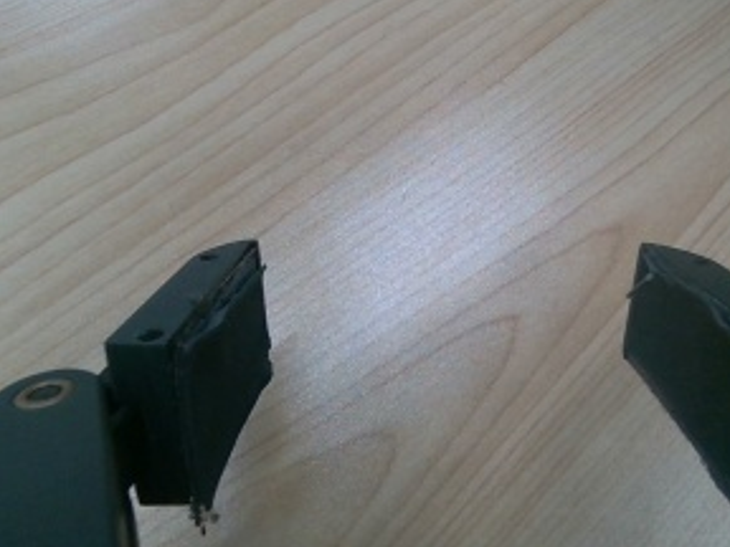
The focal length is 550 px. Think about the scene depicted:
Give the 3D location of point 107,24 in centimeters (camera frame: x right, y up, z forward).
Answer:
(-7.1, 6.9, 16.1)

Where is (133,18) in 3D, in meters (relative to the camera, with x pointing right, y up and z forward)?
(-0.065, 0.072, 0.162)

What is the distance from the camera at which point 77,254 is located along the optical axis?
133 millimetres

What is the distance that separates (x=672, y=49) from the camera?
0.548 feet

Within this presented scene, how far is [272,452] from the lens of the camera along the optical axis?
116 millimetres

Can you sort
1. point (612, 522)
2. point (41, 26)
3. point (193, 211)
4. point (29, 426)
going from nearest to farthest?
point (29, 426) < point (612, 522) < point (193, 211) < point (41, 26)

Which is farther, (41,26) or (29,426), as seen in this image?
(41,26)

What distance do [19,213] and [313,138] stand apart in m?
0.072

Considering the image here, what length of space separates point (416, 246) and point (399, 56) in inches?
2.42

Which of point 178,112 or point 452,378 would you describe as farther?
point 178,112

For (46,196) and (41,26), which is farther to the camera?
(41,26)

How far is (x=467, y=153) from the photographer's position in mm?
148

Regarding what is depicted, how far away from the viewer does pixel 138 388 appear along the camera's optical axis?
7.2cm

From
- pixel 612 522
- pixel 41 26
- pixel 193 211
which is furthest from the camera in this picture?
pixel 41 26

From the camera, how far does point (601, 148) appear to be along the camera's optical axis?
5.92 inches

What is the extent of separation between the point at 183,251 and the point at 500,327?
0.077 m

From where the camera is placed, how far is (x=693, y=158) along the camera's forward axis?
15.0cm

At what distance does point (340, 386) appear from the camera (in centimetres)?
12.2

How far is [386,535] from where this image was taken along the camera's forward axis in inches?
4.34

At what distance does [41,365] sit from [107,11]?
10.2 centimetres

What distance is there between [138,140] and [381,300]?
7.5 centimetres

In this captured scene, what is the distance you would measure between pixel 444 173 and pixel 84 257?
0.089m

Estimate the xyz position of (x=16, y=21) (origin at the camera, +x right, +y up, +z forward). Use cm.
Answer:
(-9.4, 6.9, 16.0)
